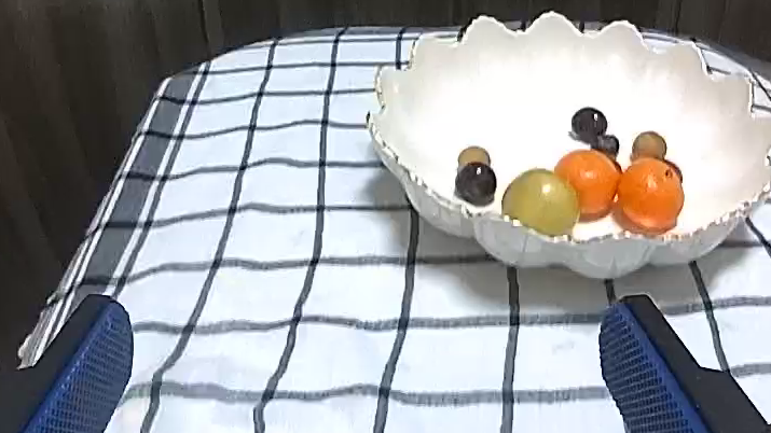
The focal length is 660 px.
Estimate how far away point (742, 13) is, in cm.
69.6
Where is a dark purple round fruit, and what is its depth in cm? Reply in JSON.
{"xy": [478, 180], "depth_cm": 43.1}
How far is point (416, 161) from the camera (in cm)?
45.2
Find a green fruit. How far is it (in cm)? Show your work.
Location: (537, 199)
Opposite edges: (509, 184), (578, 218)
Apparent span = sqrt((578 - 509)**2 + (218 - 184)**2) = 77 px
Physical span ~ 4.6 cm
Distance = focal length * physical span / apparent span = 660 * 4.6 / 77 = 39.4 cm
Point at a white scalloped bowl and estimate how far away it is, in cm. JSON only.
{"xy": [495, 87], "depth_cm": 53.2}
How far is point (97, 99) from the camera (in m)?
0.694
